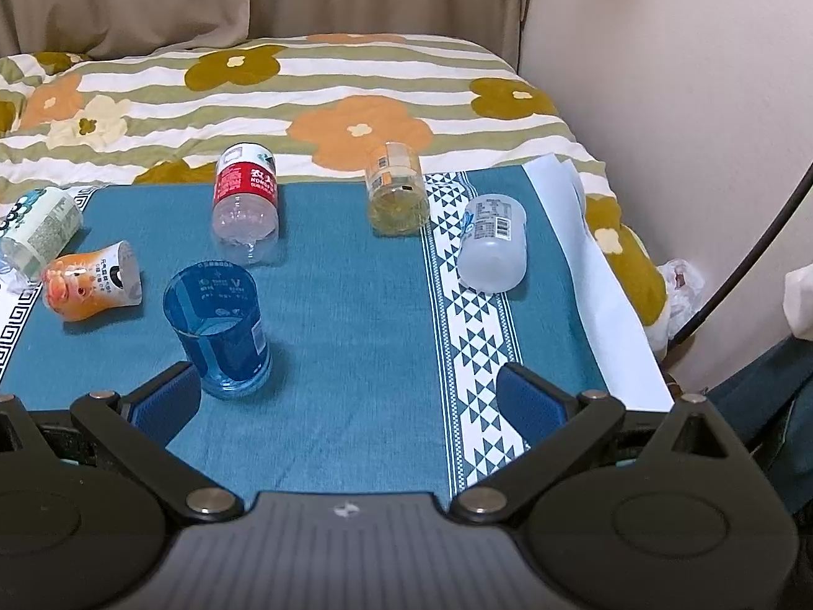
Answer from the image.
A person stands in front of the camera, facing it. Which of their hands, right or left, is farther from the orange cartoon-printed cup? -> Left
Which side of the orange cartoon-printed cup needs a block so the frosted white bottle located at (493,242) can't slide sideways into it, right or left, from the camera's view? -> Right
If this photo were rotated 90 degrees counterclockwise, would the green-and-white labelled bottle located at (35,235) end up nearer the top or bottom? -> Bottom
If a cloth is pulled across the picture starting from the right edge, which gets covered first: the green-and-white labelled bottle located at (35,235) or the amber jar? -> The amber jar
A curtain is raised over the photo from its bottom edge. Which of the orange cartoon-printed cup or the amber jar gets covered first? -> The orange cartoon-printed cup
